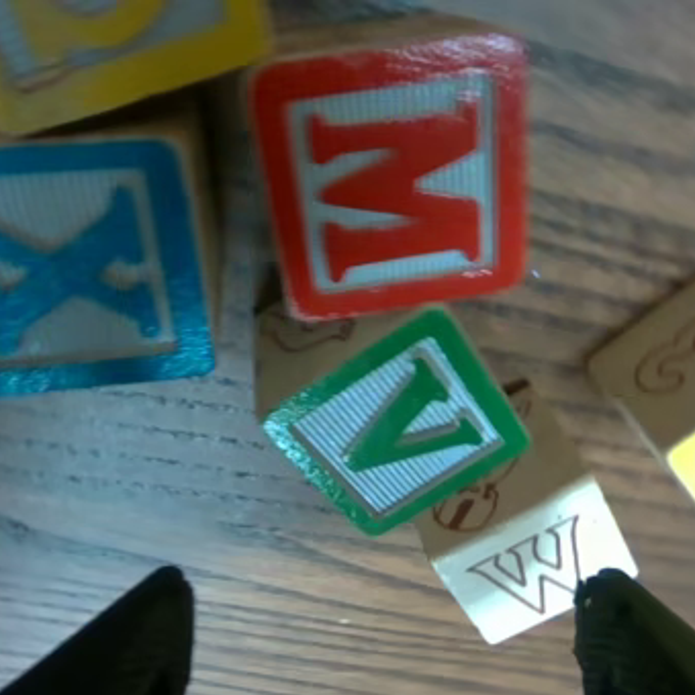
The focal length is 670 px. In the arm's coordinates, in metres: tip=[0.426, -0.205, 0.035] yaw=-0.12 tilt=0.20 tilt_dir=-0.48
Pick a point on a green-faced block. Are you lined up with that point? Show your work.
Green-faced block: at (389, 418)
Where the gripper would land: (363, 549)
Offset right in the picture ≈ 0.004 m
Offset up in the picture ≈ 0.026 m
Picture right, in the arm's axes = (cos(yaw), sin(yaw)) = (cos(-0.12), sin(-0.12)) = (0.993, -0.120)
Picture up, in the arm's axes = (-sin(yaw), cos(yaw)) = (0.120, 0.993)
Move = offset right × picture right + offset up × picture up = 0.004 × (0.993, -0.120) + 0.026 × (0.120, 0.993) = (0.007, 0.025) m
Goal = tip + move = (0.426, -0.205) + (0.007, 0.025) = (0.433, -0.180) m
Length of the move = √(0.007² + 0.025²) = 0.026 m
Lined up (within 0.02 m)? 0.026 ≥ 0.02, so no
